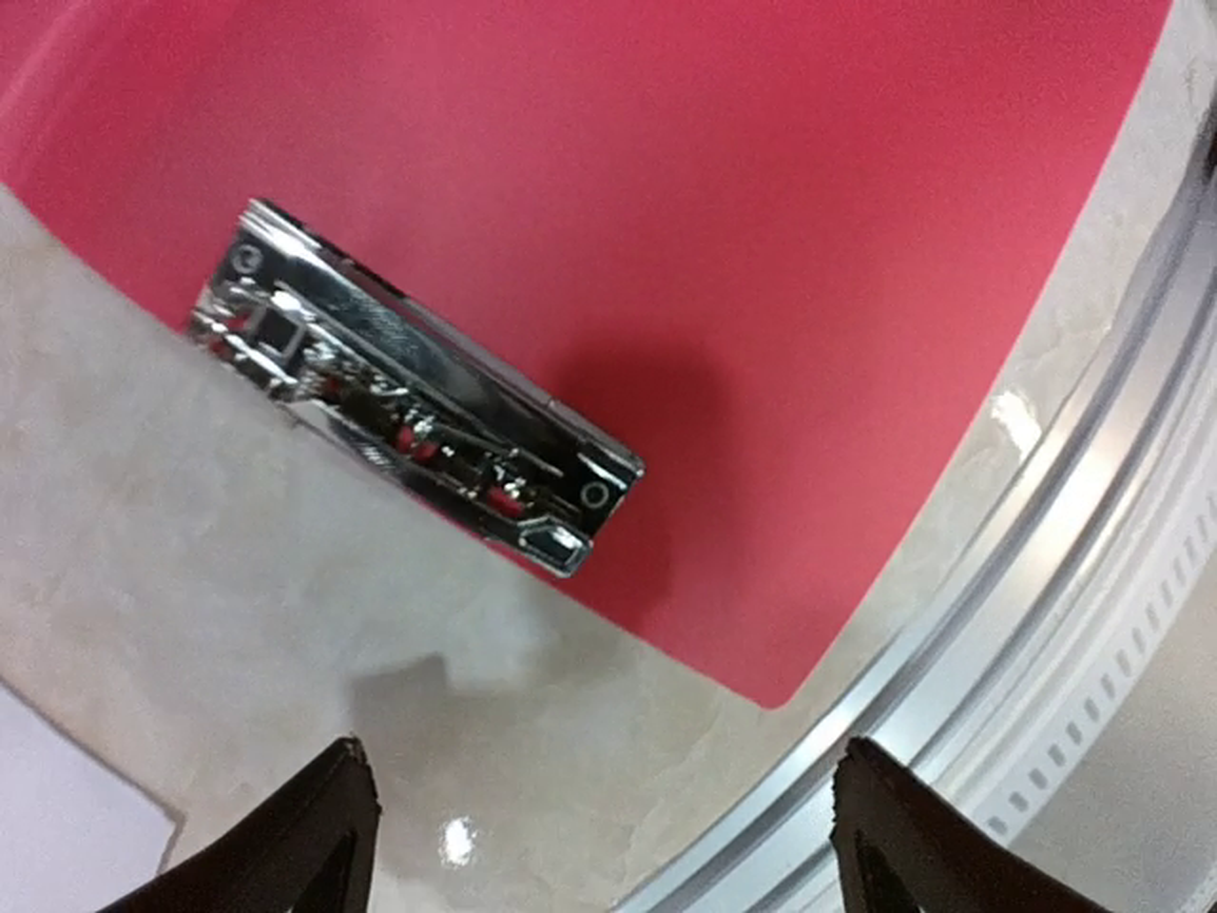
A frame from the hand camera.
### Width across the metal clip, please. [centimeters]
3.2

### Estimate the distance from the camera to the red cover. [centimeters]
13.6

